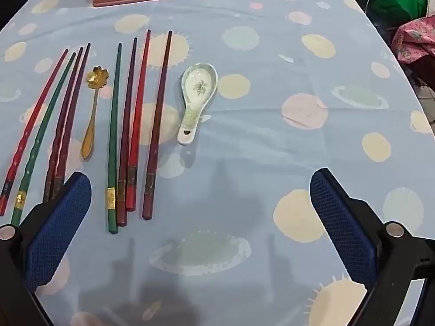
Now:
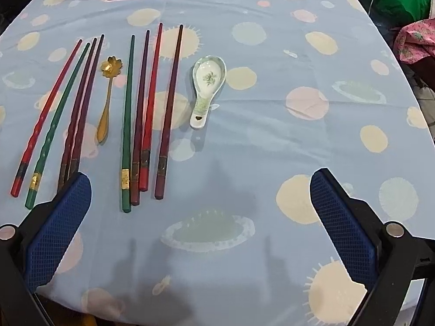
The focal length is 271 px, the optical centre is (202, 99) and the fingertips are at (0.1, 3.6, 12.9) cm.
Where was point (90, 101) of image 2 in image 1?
[75, 114]
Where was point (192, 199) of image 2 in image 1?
[183, 218]
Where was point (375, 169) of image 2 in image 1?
[378, 180]
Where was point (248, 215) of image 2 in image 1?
[243, 235]
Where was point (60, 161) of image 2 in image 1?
[44, 178]
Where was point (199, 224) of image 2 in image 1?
[191, 245]
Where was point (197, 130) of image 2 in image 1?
[186, 145]
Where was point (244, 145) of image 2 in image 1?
[237, 159]
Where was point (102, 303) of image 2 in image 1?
out of view
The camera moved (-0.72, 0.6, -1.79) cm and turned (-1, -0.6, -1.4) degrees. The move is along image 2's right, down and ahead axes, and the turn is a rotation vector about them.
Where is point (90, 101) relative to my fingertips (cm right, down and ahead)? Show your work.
In image 1: (75, 114)
Lens distortion: too large to triangulate
Depth ≈ 29.3 cm
Right of the camera ≈ -12.8 cm
Down from the camera ≈ 0.3 cm
From the fingertips = (right, down, depth) - fingertips = (-12.8, 0.3, 29.3) - (0.1, 3.6, 12.9) = (-12.9, -3.3, 16.4) cm
Would closing now pinch that exact spot? no
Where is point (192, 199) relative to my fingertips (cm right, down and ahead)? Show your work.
In image 1: (183, 218)
Lens distortion: too large to triangulate
Depth ≈ 22.0 cm
Right of the camera ≈ -0.8 cm
Down from the camera ≈ 8.5 cm
From the fingertips = (right, down, depth) - fingertips = (-0.8, 8.5, 22.0) - (0.1, 3.6, 12.9) = (-0.9, 4.9, 9.1) cm
Would closing now pinch that exact spot? no
